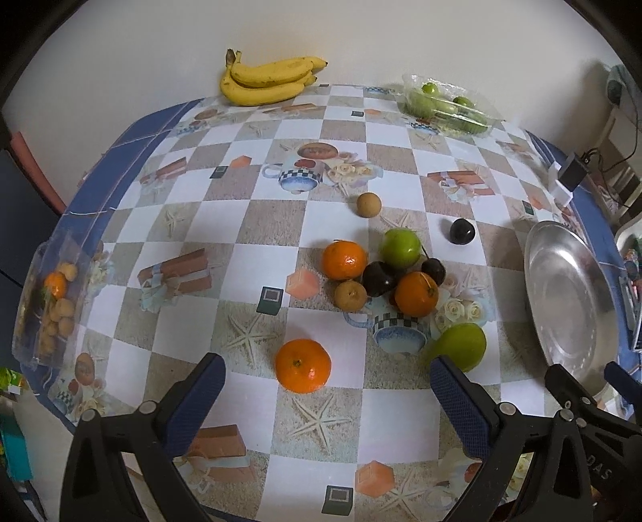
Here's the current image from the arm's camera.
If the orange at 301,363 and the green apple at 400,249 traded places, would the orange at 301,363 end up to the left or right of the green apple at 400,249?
right
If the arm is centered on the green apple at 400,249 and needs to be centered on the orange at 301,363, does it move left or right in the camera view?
left
